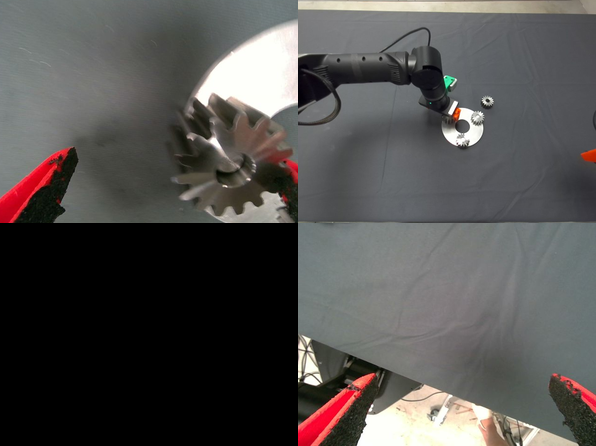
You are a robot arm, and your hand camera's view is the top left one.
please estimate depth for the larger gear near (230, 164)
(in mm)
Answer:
The larger gear near (230, 164) sits about 78 mm away.
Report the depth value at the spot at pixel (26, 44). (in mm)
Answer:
94 mm from the camera.
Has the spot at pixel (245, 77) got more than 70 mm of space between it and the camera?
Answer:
yes
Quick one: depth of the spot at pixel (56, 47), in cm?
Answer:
About 9.5 cm.
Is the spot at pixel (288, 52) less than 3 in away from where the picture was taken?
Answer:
no
